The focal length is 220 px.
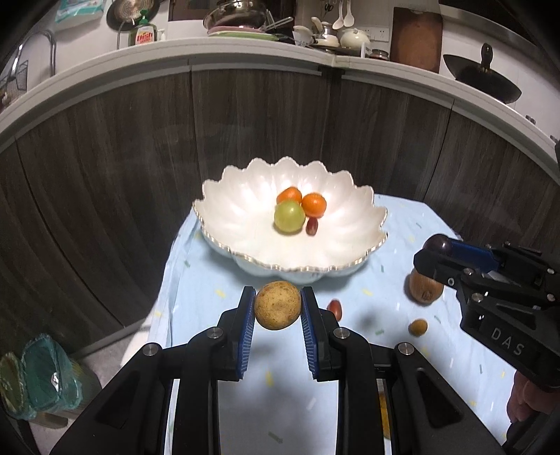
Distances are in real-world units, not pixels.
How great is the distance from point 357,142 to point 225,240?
1.706ft

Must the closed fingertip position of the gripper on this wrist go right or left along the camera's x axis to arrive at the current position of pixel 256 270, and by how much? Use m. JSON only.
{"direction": "left", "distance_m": 0.022}

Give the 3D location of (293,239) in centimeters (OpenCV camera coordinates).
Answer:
(2.5, 0.2, 32.7)

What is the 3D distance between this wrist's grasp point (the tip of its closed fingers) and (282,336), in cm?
11.4

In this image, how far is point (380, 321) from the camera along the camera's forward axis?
23.3 centimetres

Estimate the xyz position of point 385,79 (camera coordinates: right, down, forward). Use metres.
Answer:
(0.290, -0.424, 0.403)

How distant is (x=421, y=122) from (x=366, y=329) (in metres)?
0.50

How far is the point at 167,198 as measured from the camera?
449 millimetres

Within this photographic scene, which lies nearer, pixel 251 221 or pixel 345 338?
pixel 345 338

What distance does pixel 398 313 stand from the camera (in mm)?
241

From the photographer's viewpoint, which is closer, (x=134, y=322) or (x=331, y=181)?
(x=331, y=181)

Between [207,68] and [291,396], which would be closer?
[291,396]

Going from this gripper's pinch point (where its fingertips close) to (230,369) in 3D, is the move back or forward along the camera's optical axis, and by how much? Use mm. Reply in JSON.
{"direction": "back", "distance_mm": 70}

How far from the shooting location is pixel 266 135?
0.53 m

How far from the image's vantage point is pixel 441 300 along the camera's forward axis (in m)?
0.25

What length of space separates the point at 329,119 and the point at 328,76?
0.503ft

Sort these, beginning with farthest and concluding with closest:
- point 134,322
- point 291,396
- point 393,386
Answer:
point 134,322, point 291,396, point 393,386

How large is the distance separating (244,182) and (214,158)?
6.16 inches

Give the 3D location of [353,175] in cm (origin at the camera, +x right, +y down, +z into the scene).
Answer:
(24.6, -20.3, 64.6)

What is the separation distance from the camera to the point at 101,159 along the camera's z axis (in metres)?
0.29

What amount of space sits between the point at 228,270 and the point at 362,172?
0.53 meters

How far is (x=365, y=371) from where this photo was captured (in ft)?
0.17

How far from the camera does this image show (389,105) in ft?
1.44

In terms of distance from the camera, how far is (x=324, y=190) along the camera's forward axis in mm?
401

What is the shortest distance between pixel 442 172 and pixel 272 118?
1.529 feet

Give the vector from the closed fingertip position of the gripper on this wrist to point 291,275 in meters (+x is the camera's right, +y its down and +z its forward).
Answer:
(0.015, 0.004, 0.088)

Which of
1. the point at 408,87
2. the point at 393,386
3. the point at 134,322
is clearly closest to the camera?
the point at 393,386
